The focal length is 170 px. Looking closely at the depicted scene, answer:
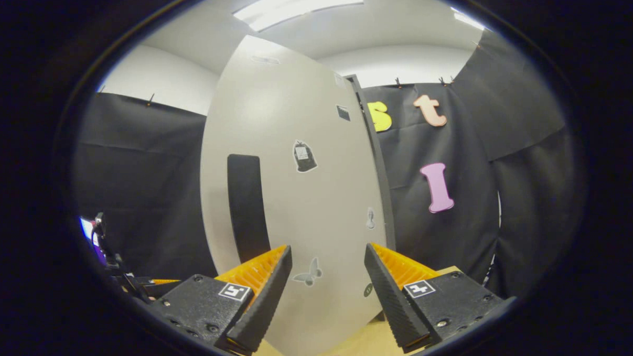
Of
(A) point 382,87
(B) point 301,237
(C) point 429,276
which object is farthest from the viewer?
(A) point 382,87

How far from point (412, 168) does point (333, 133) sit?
2.245 ft

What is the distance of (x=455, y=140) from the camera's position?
684 mm

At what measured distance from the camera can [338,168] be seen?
0.28m

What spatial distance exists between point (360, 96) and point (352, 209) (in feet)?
1.14

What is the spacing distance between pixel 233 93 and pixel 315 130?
0.15 meters

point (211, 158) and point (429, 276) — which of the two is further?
point (211, 158)

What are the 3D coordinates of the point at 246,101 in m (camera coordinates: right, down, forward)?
(-0.091, -0.111, 0.182)

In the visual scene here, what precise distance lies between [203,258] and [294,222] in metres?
1.01

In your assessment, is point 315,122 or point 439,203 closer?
point 315,122

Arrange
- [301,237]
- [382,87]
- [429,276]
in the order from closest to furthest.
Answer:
1. [429,276]
2. [301,237]
3. [382,87]

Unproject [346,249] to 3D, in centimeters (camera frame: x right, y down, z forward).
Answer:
(5.0, 13.7, 25.6)

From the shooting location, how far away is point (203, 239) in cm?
81.3

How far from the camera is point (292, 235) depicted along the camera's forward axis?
196mm

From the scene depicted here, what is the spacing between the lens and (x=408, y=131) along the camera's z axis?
82.1 centimetres

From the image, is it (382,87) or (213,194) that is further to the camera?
(382,87)

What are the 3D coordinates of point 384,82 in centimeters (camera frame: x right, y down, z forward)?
(47.3, -77.6, 93.8)

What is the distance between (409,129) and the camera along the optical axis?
820mm

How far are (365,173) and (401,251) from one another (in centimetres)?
69.2

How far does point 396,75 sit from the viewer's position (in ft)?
2.98

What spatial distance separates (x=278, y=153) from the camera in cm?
20.7

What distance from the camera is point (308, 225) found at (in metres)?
0.21

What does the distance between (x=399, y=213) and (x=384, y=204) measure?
0.52m
